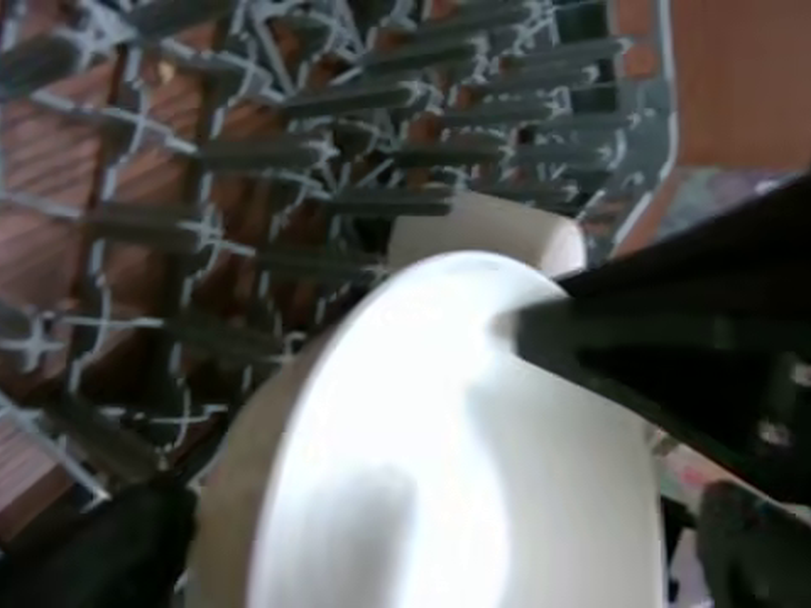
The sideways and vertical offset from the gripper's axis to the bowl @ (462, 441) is 5 mm right and 27 mm down.
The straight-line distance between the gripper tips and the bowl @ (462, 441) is 55 mm.
